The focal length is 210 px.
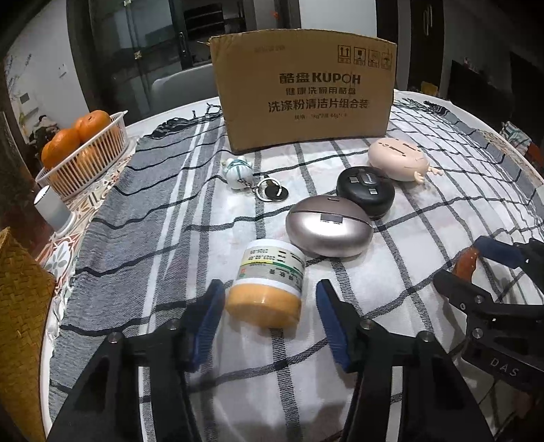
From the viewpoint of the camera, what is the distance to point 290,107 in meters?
0.22

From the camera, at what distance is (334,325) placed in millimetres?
81

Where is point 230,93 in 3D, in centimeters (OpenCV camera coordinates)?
(-4.4, -13.9, 19.6)

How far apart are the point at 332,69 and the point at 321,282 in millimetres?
228

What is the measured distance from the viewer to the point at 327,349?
103mm

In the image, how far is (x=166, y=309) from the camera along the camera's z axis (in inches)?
4.81

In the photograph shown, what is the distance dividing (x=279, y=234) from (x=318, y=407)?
0.13 meters

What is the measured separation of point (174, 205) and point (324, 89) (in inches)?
8.38

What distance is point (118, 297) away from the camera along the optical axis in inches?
5.24

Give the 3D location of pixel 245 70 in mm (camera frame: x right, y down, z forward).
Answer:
(-27, -158, 181)

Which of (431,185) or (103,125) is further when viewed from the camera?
(103,125)

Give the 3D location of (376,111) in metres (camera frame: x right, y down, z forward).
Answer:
(0.144, -0.153, 0.239)

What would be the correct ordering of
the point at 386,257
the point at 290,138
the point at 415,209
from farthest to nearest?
1. the point at 290,138
2. the point at 415,209
3. the point at 386,257

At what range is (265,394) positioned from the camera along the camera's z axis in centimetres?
8.8

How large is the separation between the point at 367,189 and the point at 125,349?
18.5cm

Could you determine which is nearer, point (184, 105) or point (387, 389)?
point (387, 389)

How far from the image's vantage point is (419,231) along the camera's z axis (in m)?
0.15

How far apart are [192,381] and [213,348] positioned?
0.088 ft

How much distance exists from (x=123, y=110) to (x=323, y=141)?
1.66 meters

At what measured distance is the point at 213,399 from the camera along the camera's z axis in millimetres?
86

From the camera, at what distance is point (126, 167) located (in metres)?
0.26

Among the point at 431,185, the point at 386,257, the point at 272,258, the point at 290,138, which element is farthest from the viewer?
the point at 290,138

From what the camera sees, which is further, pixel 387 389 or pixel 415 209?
pixel 415 209
